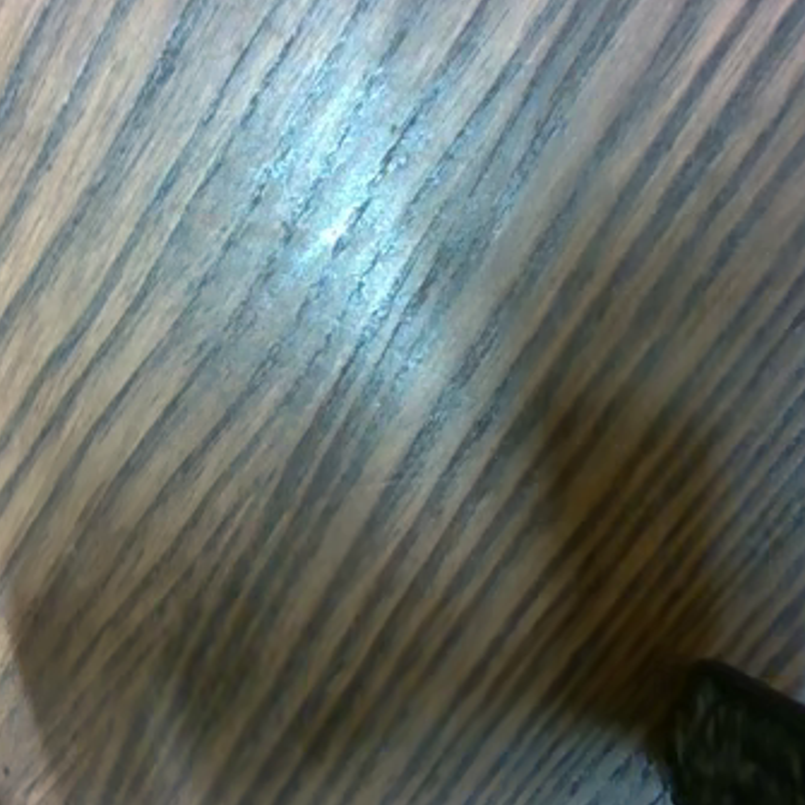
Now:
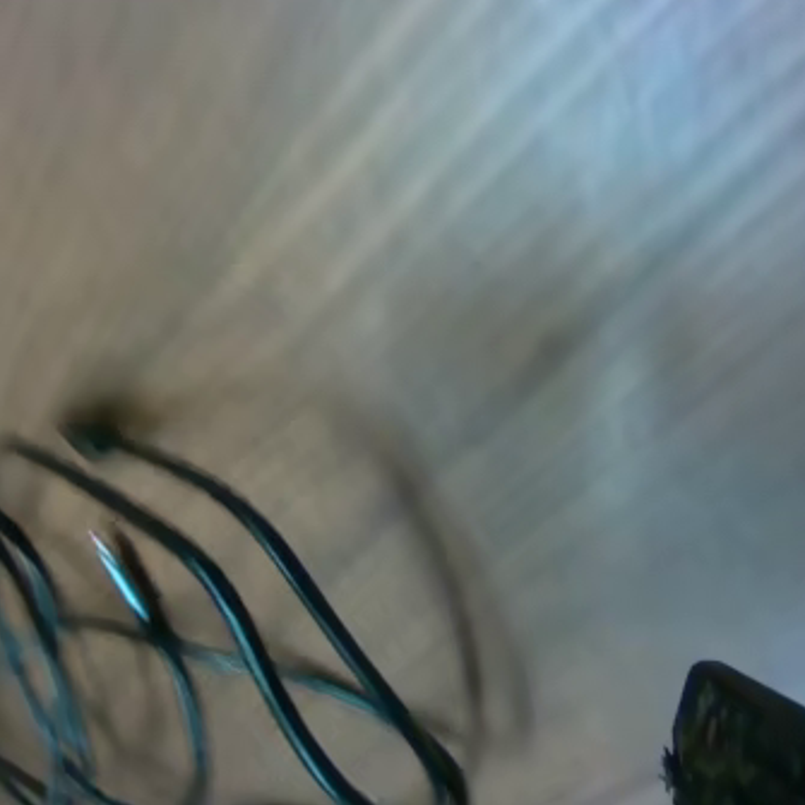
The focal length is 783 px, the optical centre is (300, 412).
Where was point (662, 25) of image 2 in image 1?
out of view
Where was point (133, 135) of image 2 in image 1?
out of view
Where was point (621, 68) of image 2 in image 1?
out of view
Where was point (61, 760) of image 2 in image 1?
out of view
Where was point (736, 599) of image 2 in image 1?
out of view
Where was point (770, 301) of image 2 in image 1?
out of view
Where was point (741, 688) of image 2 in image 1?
on the gripper
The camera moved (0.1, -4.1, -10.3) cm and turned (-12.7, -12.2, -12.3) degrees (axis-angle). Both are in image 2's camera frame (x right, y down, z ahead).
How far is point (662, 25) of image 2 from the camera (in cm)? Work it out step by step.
In image 1: out of view, so can't triangulate
Depth by eye ≈ 14.3 cm
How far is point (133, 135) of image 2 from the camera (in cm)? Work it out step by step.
In image 1: out of view, so can't triangulate
Depth by eye ≈ 21.1 cm
